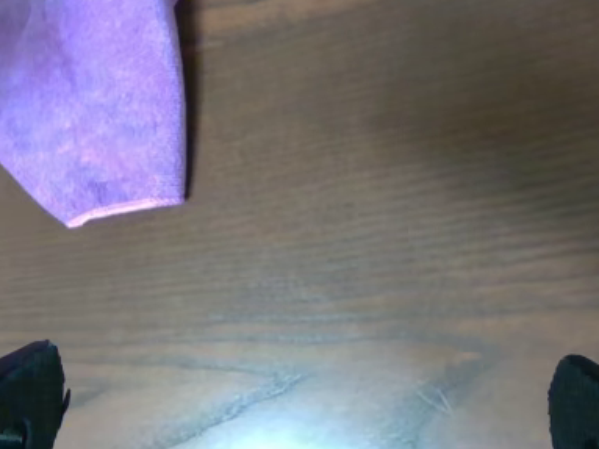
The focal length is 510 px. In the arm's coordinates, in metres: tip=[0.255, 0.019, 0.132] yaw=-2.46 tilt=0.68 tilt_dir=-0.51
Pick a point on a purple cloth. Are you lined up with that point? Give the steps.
Purple cloth: pixel (33, 5)
Where the gripper would land if lowered straight down: (397, 343)
Error right in the image ~ -0.215 m
Error up in the image ~ 0.198 m
Image right, in the arm's axes = (cos(yaw), sin(yaw)) = (cos(-2.46), sin(-2.46)) = (-0.777, -0.630)
Image up, in the arm's axes = (-sin(yaw), cos(yaw)) = (0.630, -0.777)
Move = error right * image right + error up * image up = -0.215 * (-0.777, -0.630) + 0.198 * (0.630, -0.777) = (0.292, -0.018) m
Target = tip + move = (0.255, 0.019) + (0.292, -0.018) = (0.547, 0.001) m
Length of the move = sqrt(0.292**2 + (-0.018)**2) = 0.293 m
Lined up (within 0.02 m)? 0.293 >= 0.02, so no
